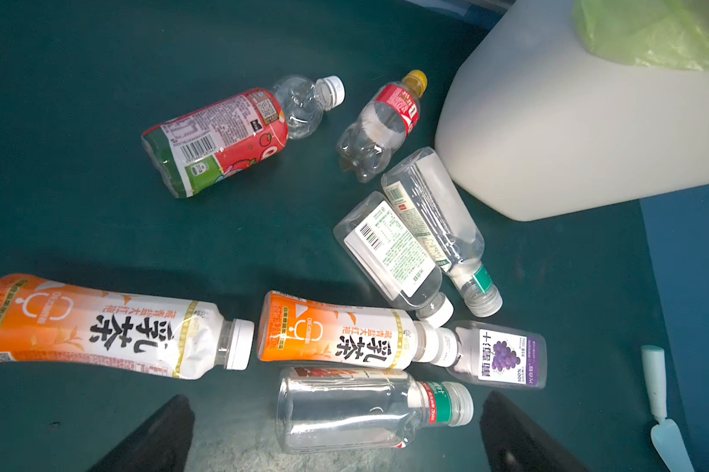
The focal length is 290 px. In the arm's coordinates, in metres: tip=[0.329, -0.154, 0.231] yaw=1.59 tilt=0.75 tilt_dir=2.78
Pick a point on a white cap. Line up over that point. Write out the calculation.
White cap: at (239, 350)
Spot straight below the gripper: (271, 343)
Error right in the picture ≈ -0.025 m
Error up in the picture ≈ -0.006 m
Picture right, in the arm's axes = (cos(yaw), sin(yaw)) = (cos(1.59), sin(1.59)) = (-0.019, 1.000)
Picture up, in the arm's axes = (-sin(yaw), cos(yaw)) = (-1.000, -0.019)
Move = error right · picture right + error up · picture up = -0.025 · (-0.019, 1.000) + (-0.006) · (-1.000, -0.019) = (0.006, -0.025) m
Goal = tip + move = (0.329, -0.154) + (0.006, -0.025) = (0.335, -0.179) m
Distance to move = √(0.006² + (-0.025)²) = 0.026 m
Already lined up (within 0.02 m)? 0.026 ≥ 0.02, so no
